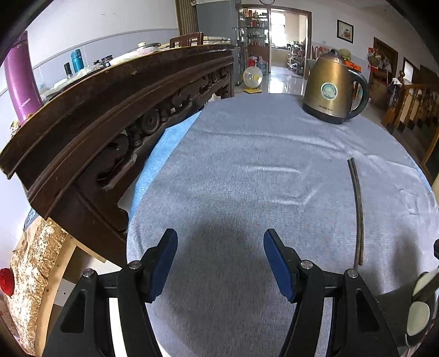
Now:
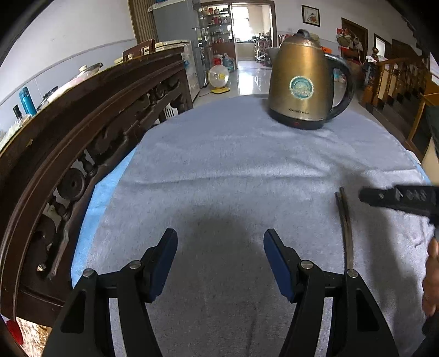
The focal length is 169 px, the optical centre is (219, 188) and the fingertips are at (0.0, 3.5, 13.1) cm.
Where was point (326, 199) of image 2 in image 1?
[341, 161]
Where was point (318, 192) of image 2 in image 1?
[336, 157]
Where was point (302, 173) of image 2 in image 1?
[325, 145]
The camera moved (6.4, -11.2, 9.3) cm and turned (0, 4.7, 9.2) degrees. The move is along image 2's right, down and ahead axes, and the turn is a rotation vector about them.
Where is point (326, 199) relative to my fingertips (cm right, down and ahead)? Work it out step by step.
Same point in image 1: (341, 161)
Lens distortion: too large to triangulate
Depth: about 21.3 cm
Right of the camera: about 15.9 cm
Down from the camera: about 1.6 cm
Offset = (right, down, depth) - fingertips = (15.9, 1.6, 21.3) - (0.0, 3.5, 13.1) = (15.9, -1.9, 8.2) cm
Would the fingertips close on that exact spot? no
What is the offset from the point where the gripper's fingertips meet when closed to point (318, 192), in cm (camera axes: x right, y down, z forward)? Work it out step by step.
Same point in image 1: (336, 157)
Lens distortion: too large to triangulate
Depth: about 22.2 cm
Right of the camera: about 15.0 cm
Down from the camera: about 0.7 cm
Offset = (right, down, depth) - fingertips = (15.0, 0.7, 22.2) - (0.0, 3.5, 13.1) = (15.0, -2.8, 9.1) cm
Would the fingertips close on that exact spot? no
